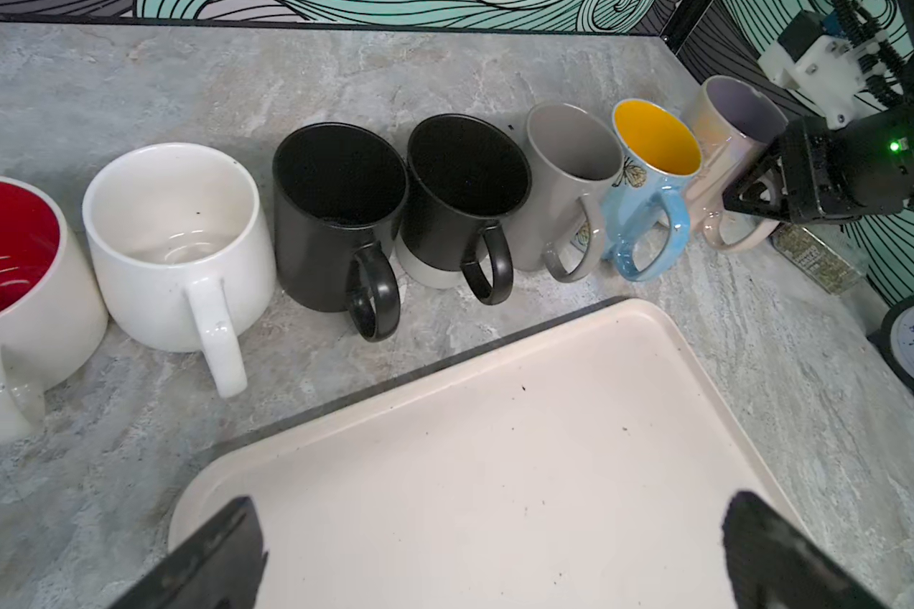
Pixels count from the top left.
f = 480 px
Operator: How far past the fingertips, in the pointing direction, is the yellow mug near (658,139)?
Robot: About 36.5 cm.
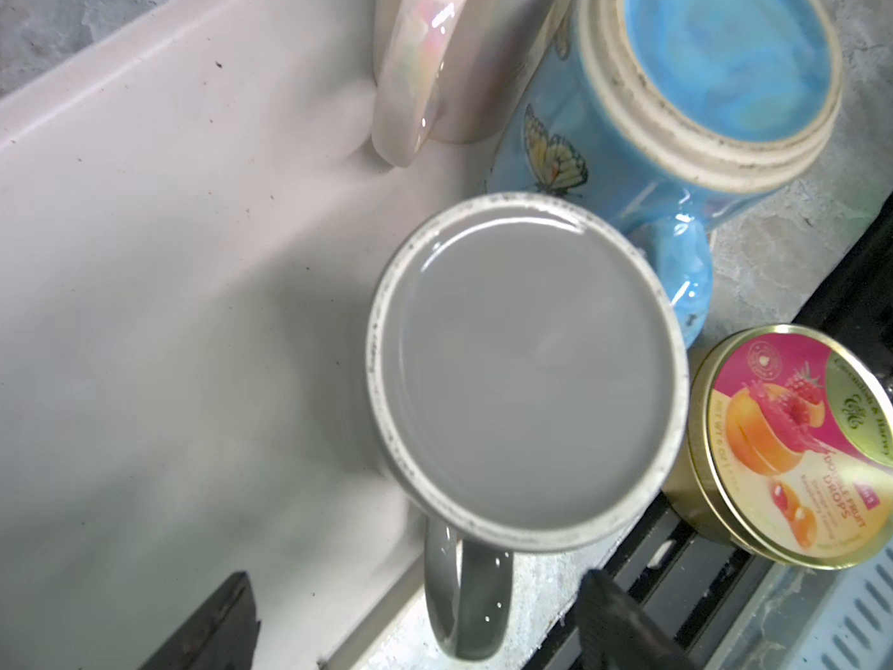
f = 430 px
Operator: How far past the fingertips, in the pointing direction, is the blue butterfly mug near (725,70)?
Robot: About 7.7 cm.
